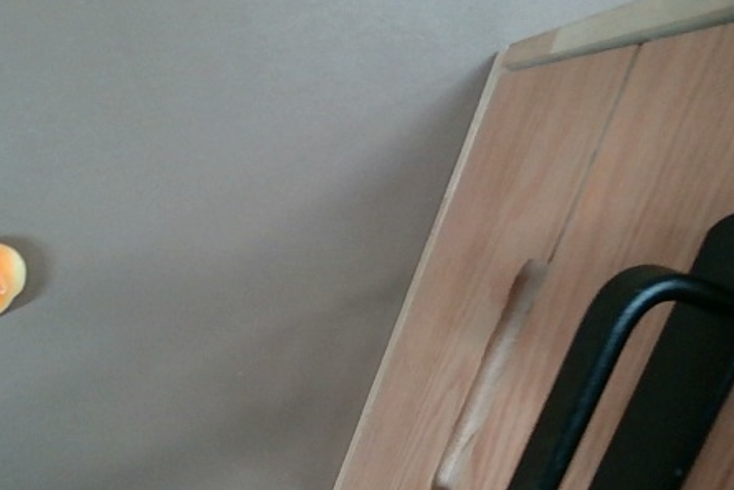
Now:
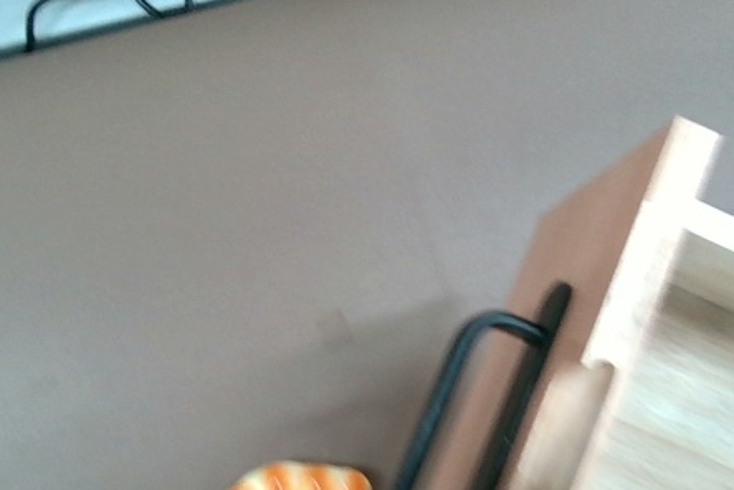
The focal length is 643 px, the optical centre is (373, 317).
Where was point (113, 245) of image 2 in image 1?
out of view
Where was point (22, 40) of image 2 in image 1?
out of view
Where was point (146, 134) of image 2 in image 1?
out of view
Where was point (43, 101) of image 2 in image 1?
out of view
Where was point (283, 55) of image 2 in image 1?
out of view
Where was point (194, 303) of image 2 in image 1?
out of view
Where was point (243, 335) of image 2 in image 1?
out of view
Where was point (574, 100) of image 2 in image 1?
out of view
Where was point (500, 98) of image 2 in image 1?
out of view
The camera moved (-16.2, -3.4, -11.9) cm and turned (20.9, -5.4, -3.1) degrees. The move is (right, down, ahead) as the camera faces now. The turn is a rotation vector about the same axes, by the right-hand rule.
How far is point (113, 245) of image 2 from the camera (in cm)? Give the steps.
Same point in image 1: out of view, so can't triangulate
Depth: about 48.8 cm
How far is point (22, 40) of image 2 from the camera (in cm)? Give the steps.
Same point in image 1: out of view, so can't triangulate
Depth: about 49.4 cm
